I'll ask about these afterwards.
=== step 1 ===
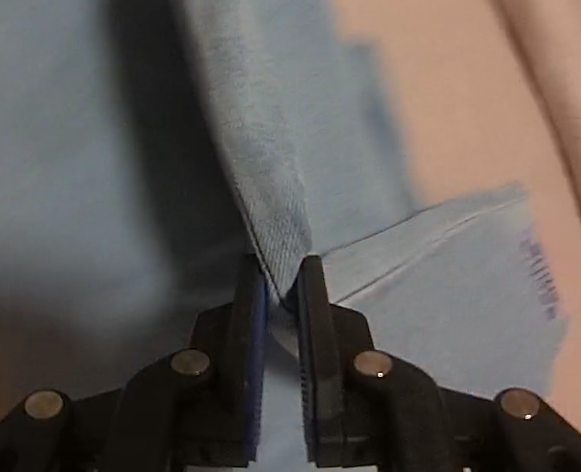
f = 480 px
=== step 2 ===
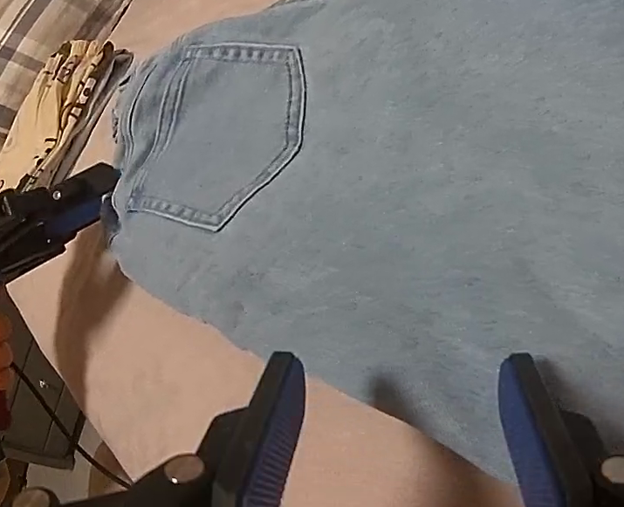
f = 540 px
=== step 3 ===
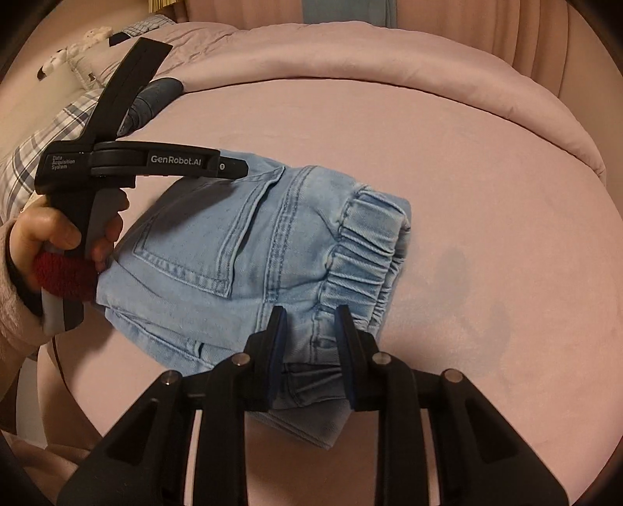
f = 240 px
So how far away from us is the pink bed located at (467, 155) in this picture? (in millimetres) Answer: 237
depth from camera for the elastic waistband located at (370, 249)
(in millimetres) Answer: 127
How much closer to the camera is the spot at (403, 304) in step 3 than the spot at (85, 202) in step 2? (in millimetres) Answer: 177
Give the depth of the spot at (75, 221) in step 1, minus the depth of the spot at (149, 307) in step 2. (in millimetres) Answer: -141
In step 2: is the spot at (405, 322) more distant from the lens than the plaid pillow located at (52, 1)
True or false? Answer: False
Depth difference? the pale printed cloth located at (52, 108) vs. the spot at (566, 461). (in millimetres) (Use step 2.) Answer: 448
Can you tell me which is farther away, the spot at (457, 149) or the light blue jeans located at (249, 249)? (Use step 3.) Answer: spot at (457, 149)
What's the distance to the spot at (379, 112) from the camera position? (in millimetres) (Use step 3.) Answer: 305
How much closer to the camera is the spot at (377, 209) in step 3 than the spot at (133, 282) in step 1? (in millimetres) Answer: 34
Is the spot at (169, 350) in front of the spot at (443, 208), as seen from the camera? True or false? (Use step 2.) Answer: False
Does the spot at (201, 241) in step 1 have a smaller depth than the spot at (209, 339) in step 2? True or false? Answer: True
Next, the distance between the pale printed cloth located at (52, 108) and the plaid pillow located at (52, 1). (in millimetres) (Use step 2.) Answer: 250
